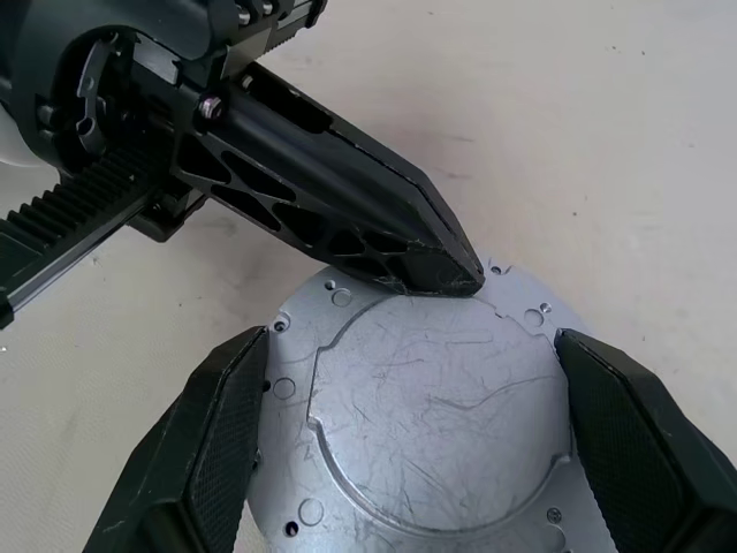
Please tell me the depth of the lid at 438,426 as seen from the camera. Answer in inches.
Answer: About 3.6 inches
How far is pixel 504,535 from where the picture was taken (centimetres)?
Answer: About 8.1 centimetres
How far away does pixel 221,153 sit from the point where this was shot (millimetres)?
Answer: About 89 millimetres
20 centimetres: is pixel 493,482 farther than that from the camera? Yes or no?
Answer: No
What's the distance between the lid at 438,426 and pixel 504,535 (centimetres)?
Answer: About 2.2 centimetres
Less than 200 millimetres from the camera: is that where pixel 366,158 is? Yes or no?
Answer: Yes
